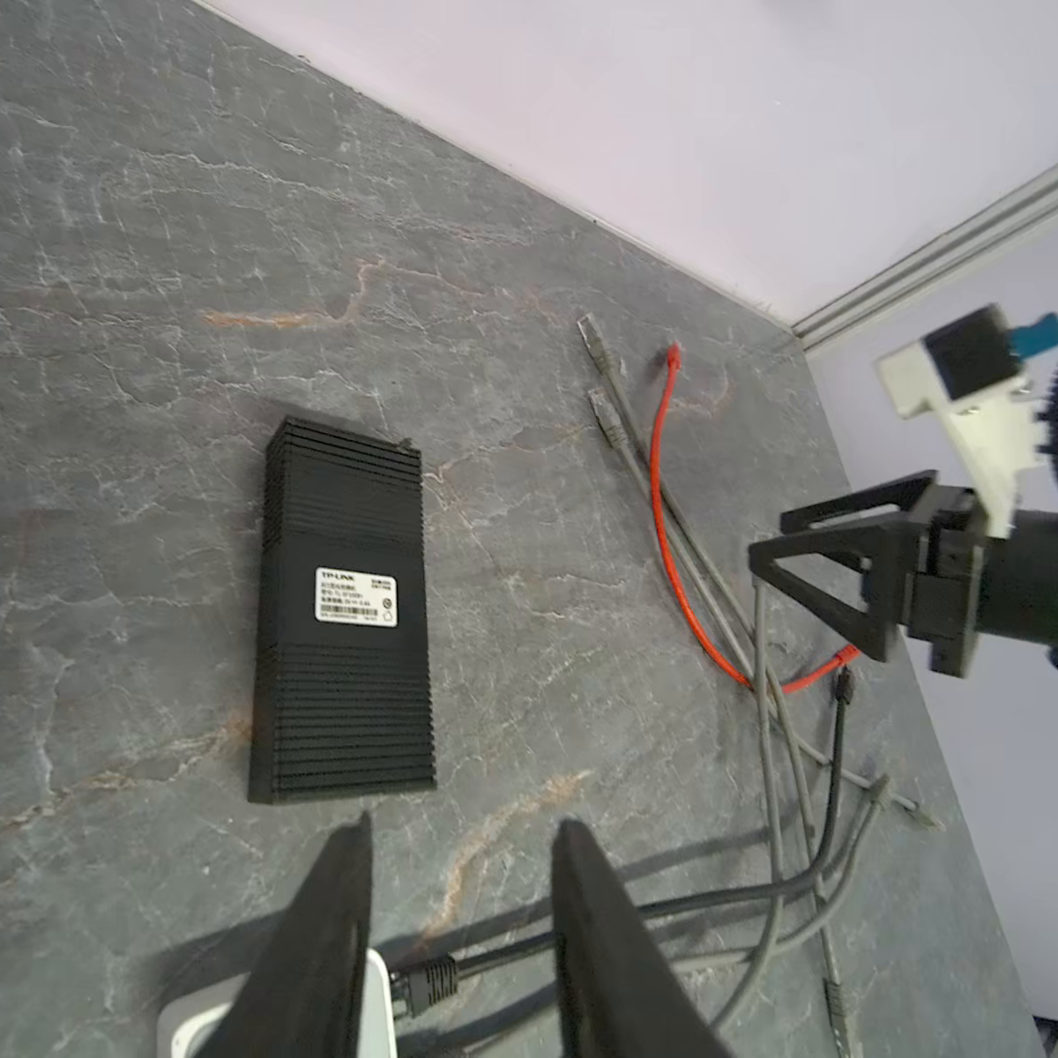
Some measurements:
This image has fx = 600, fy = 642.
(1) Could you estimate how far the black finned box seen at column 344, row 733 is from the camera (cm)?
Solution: about 22 centimetres
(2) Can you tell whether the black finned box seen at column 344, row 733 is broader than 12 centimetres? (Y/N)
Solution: N
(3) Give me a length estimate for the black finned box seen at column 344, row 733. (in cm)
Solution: about 14 centimetres
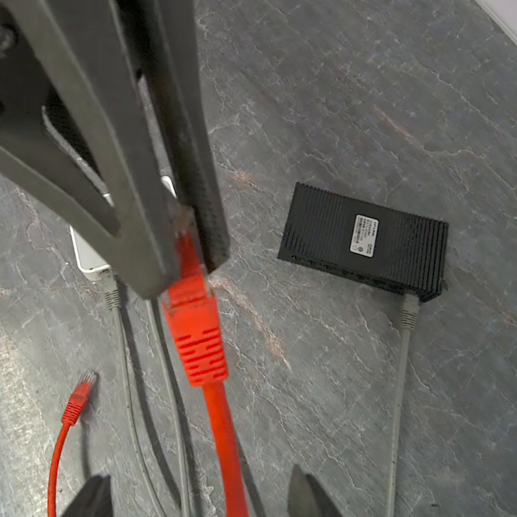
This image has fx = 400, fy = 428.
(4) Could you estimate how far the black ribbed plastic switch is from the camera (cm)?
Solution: about 36 centimetres
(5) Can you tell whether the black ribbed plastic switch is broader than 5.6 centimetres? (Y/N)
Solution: Y
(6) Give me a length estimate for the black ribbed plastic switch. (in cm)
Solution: about 14 centimetres
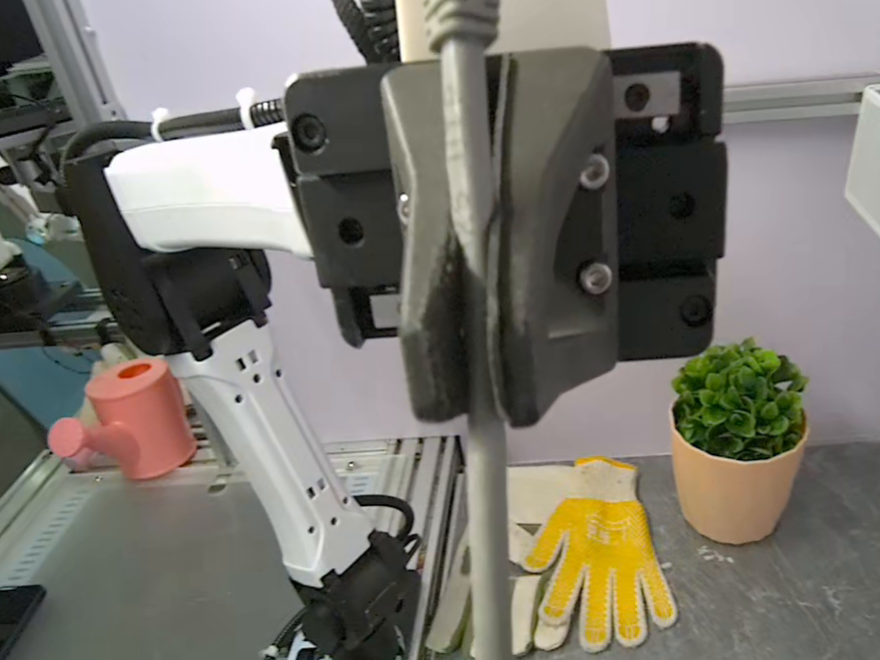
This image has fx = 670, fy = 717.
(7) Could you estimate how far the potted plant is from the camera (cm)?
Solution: about 66 centimetres
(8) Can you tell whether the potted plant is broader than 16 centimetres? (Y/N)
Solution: N
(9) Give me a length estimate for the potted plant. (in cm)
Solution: about 19 centimetres
